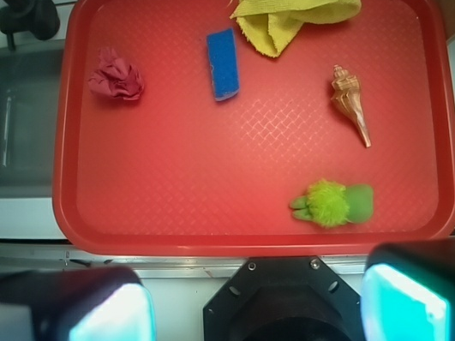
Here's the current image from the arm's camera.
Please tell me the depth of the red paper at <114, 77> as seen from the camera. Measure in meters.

0.256 m

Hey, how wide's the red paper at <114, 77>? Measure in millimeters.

46 mm

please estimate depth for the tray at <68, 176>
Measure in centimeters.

27.2 cm

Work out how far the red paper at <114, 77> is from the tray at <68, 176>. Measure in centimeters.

10.9 cm

